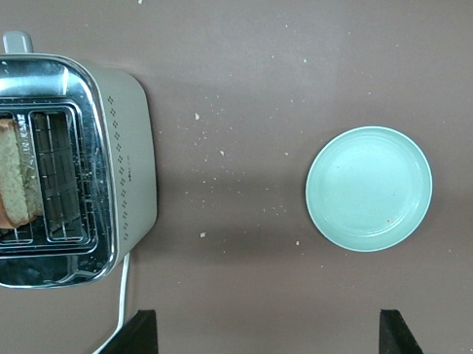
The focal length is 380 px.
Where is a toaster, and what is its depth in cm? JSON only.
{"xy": [81, 113], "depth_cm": 37.9}
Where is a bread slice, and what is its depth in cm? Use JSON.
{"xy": [10, 194], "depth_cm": 35.4}
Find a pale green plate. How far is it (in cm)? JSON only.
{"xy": [369, 190], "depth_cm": 60.1}
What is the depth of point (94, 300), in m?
0.606
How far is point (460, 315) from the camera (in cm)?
65.7
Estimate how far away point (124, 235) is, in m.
0.434
